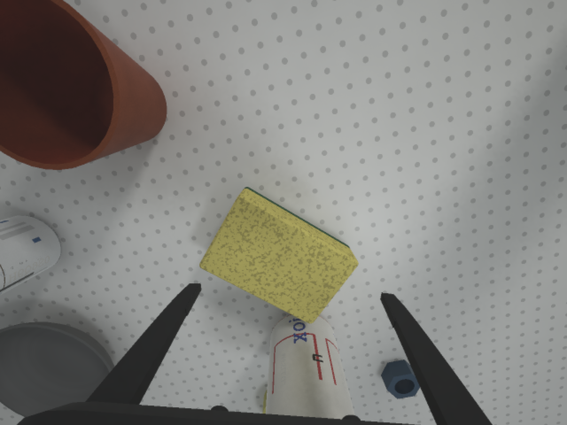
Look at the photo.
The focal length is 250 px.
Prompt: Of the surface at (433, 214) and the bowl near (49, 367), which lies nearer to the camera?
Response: surface at (433, 214)

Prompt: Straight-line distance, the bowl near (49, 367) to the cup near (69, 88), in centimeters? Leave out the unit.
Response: 29.0

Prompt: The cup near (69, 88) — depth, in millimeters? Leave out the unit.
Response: 170

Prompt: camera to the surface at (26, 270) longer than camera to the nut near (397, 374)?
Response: No.

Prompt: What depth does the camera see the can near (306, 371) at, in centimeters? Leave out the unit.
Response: 18.4

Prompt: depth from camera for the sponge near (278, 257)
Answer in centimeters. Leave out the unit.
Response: 19.6

